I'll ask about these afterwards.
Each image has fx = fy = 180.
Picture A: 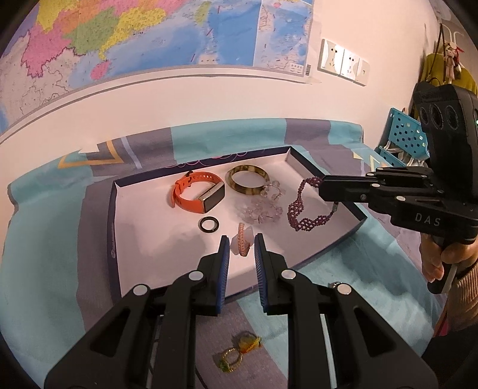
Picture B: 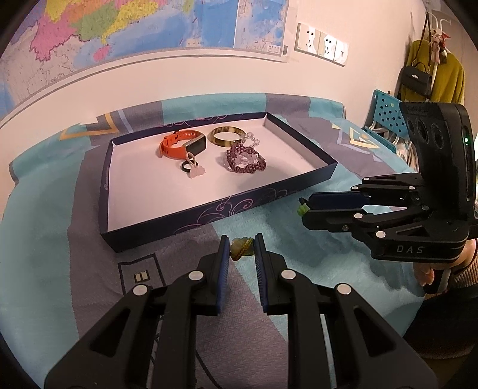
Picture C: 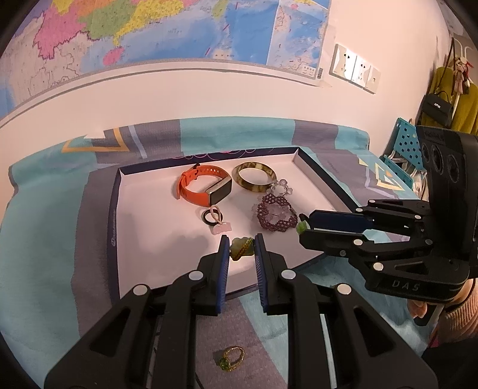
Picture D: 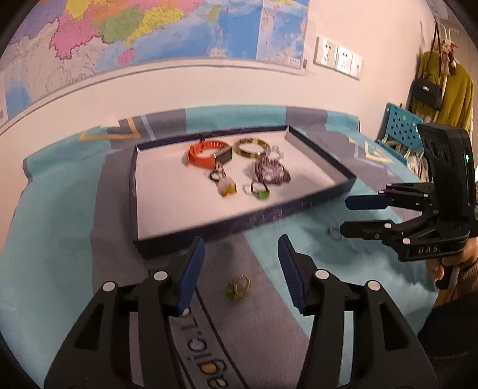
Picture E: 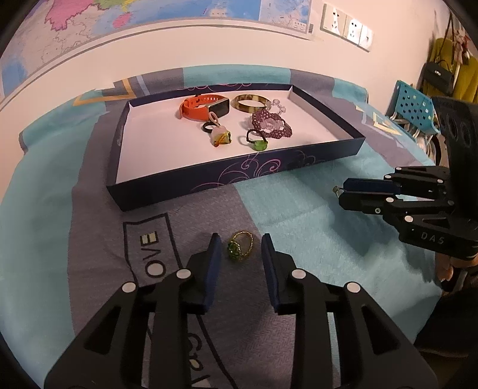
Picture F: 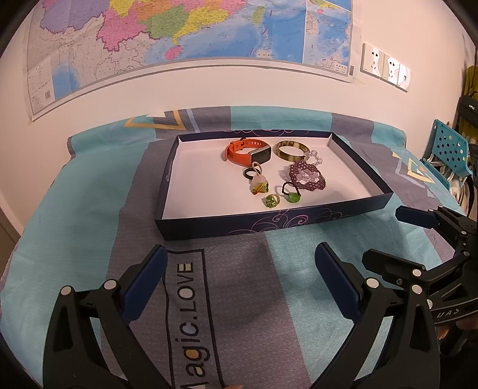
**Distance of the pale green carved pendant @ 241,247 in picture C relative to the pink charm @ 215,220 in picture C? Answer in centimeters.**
8.7 cm

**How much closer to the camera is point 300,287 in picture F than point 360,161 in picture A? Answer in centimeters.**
24.2 cm

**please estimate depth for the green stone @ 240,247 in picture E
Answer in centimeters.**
12.9 cm

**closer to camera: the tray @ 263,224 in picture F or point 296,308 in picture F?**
point 296,308 in picture F

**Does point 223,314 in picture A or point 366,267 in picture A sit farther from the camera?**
point 366,267 in picture A

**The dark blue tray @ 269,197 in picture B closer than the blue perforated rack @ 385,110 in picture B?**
yes

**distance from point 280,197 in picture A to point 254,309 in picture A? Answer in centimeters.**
15.7 cm

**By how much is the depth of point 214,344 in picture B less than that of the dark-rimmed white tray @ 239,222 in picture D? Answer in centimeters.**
7.1 cm

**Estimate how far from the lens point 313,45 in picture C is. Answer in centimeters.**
27.7 cm

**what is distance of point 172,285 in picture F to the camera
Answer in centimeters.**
13.7 cm

